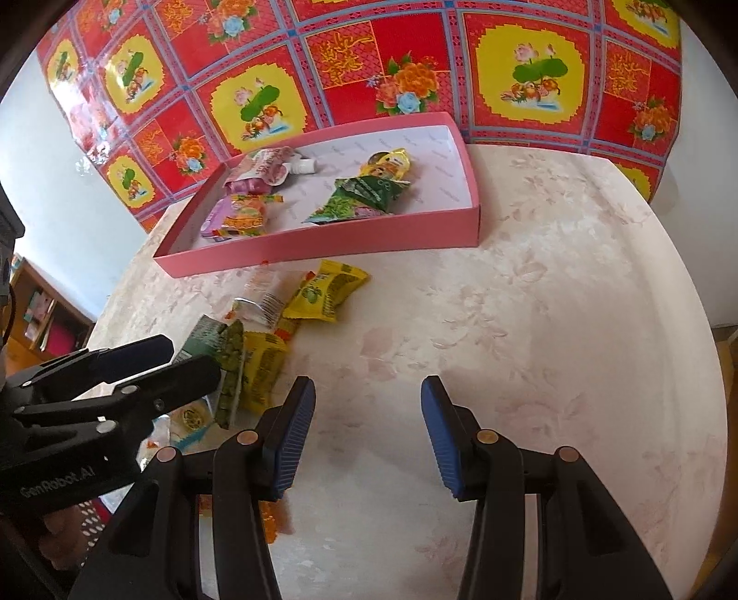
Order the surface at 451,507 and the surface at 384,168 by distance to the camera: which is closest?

The surface at 451,507.

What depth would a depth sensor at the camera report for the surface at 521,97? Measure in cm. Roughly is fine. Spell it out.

Nineteen centimetres.

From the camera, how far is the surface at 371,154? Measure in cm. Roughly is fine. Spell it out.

Twenty-six centimetres.

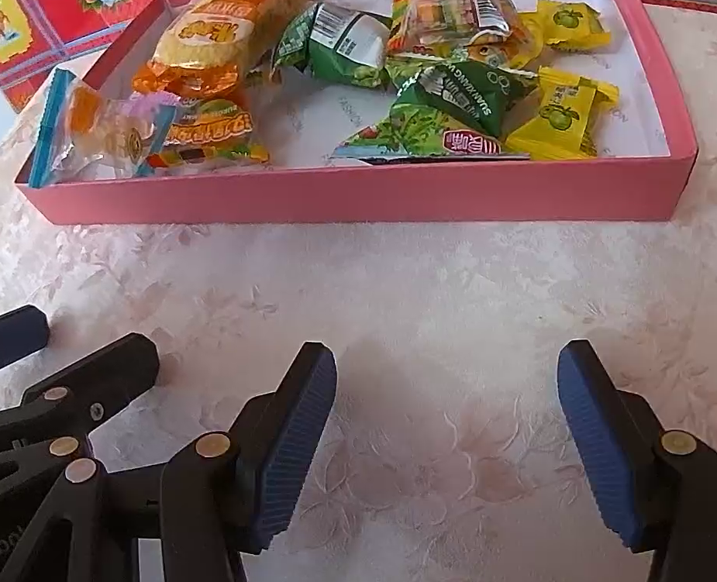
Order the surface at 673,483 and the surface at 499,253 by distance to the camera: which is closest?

The surface at 673,483.

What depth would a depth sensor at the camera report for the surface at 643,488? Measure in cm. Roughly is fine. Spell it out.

Six centimetres.

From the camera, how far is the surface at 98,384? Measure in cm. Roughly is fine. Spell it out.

Twelve centimetres.

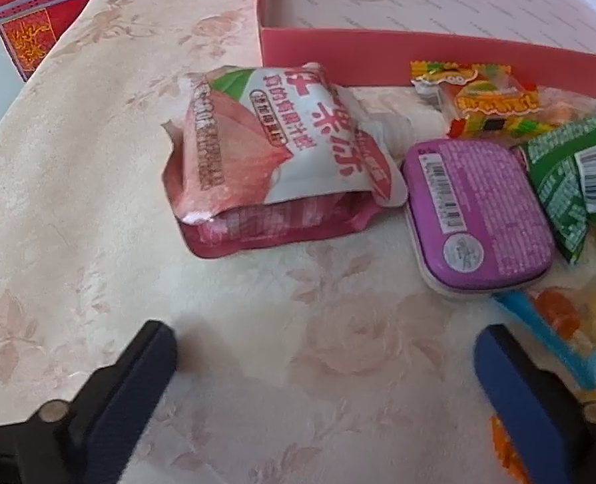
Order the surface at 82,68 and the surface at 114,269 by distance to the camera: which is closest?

The surface at 114,269.

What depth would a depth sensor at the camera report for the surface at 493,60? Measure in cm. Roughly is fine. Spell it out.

Sixteen centimetres.

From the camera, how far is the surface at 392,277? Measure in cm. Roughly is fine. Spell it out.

Thirteen centimetres.

